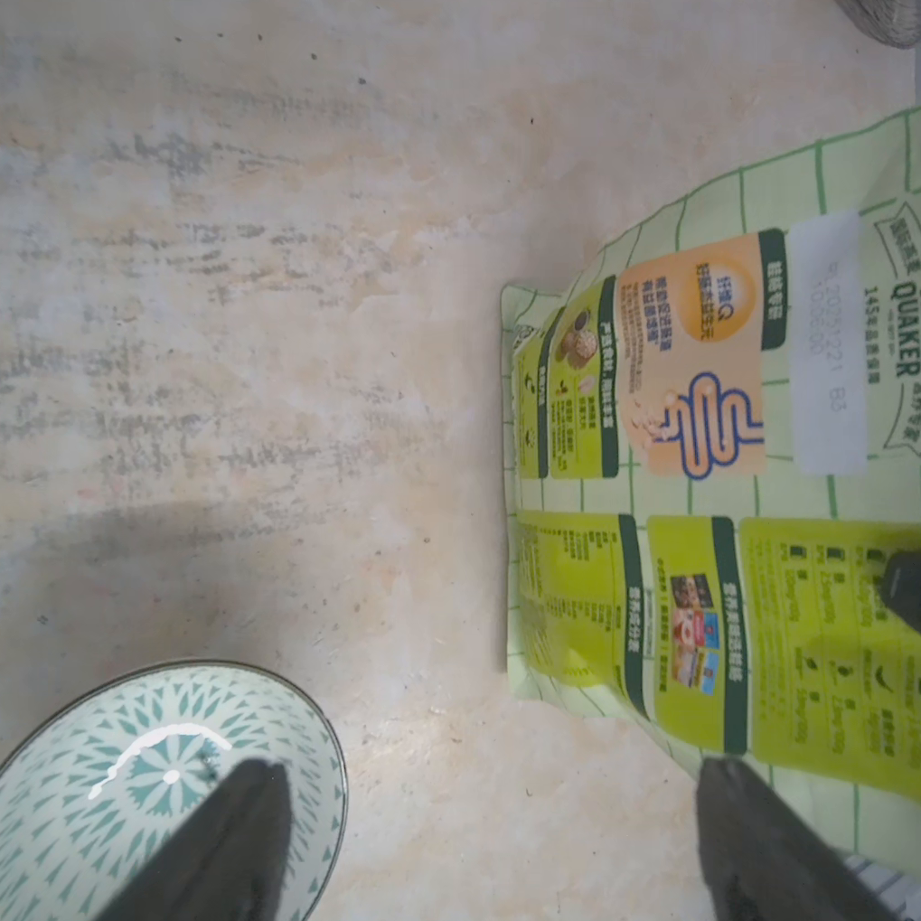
Measured at the fingertips, my distance to the patterned dish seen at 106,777 is 0.21 meters.
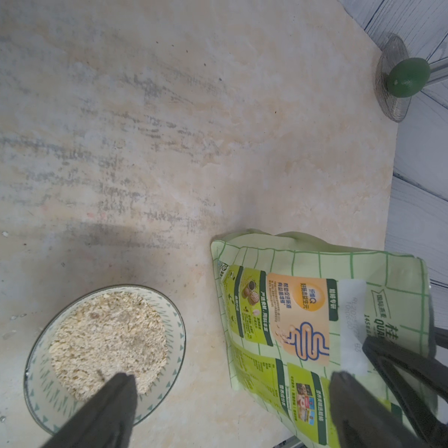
Measured at the fingertips, my distance to the bowl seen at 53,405 is 0.17 meters.
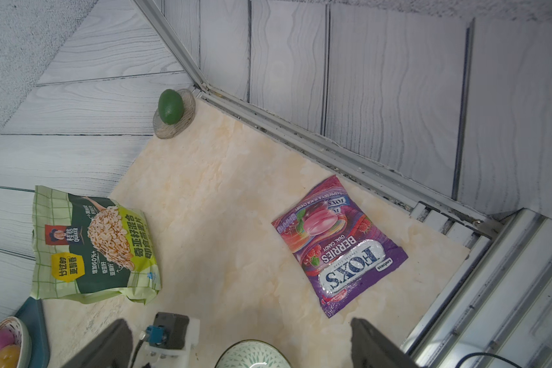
Measured at the fingertips, my distance to the oat pouch seen at 92,241 is 0.39 meters.
